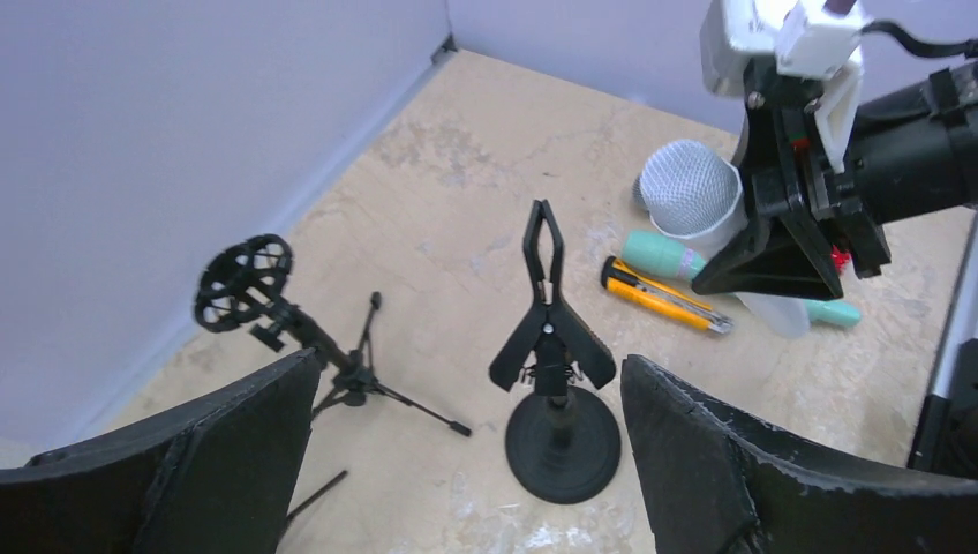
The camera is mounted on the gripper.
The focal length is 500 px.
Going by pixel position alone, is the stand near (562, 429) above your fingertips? no
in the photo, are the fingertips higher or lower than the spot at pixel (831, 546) higher
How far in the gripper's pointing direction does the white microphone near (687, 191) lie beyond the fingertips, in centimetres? about 12 cm
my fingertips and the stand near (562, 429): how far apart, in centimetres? about 34 cm
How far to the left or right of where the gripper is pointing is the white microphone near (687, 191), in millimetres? 105 mm to the right
